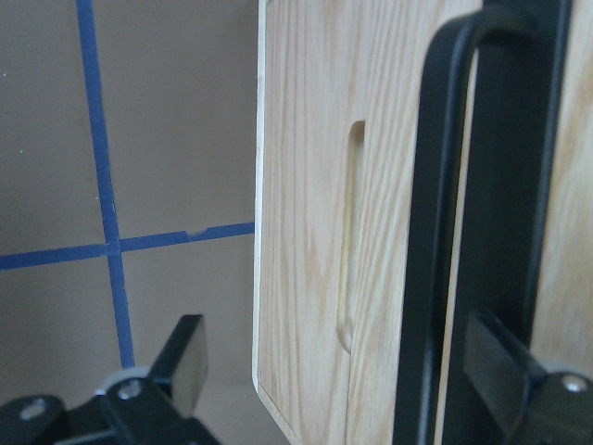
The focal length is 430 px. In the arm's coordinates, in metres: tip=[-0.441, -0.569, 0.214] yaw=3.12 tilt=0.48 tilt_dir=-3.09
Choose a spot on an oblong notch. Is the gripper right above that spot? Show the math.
Oblong notch: pixel (350, 232)
Where the gripper would land: (202, 230)
Gap right in the image ≈ 0.046 m
Gap up in the image ≈ 0.019 m
Image right, in the arm's axes = (cos(yaw), sin(yaw)) = (cos(3.12), sin(3.12)) = (-1.000, 0.022)
Image up, in the arm's axes = (-sin(yaw), cos(yaw)) = (-0.022, -1.000)
Move = gap right · image right + gap up · image up = 0.046 · (-1.000, 0.022) + 0.019 · (-0.022, -1.000) = (-0.046, -0.018) m
Target = tip + move = (-0.441, -0.569) + (-0.046, -0.018) = (-0.487, -0.587) m
Length of the move = √((-0.046)² + (-0.018)²) = 0.049 m
Lined up (within 0.02 m)? 0.049 ≥ 0.02, so no
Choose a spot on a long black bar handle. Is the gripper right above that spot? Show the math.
Long black bar handle: pixel (435, 232)
Where the gripper would land: (202, 230)
Gap right in the image ≈ 0.015 m
Gap up in the image ≈ 0.039 m
Image right, in the arm's axes = (cos(yaw), sin(yaw)) = (cos(3.12), sin(3.12)) = (-1.000, 0.022)
Image up, in the arm's axes = (-sin(yaw), cos(yaw)) = (-0.022, -1.000)
Move = gap right · image right + gap up · image up = 0.015 · (-1.000, 0.022) + 0.039 · (-0.022, -1.000) = (-0.016, -0.039) m
Target = tip + move = (-0.441, -0.569) + (-0.016, -0.039) = (-0.457, -0.608) m
Length of the move = √((-0.016)² + (-0.039)²) = 0.042 m
Lined up (within 0.02 m)? 0.042 ≥ 0.02, so no
